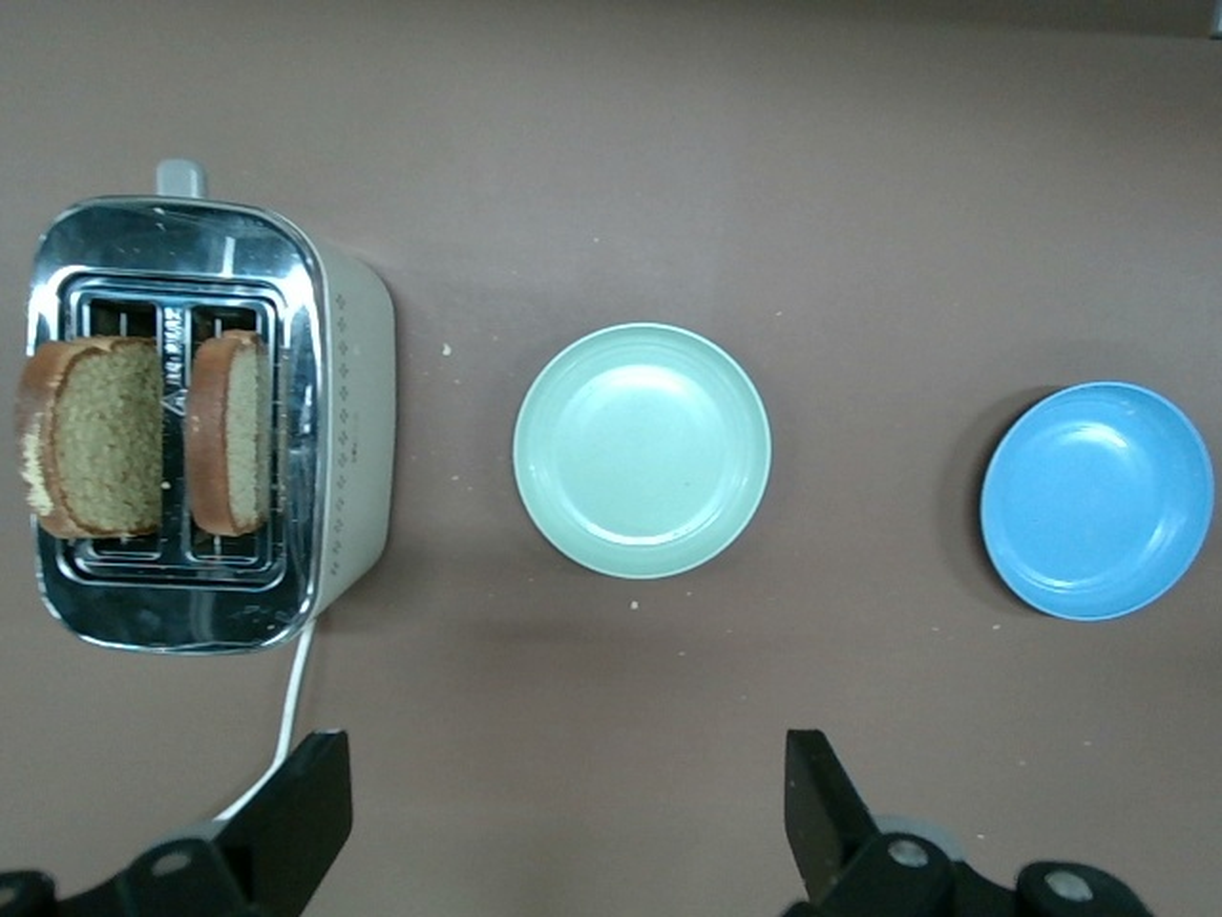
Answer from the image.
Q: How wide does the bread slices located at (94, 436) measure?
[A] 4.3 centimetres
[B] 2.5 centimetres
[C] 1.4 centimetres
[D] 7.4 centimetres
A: D
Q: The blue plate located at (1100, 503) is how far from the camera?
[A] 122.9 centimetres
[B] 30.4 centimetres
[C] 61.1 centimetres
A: C
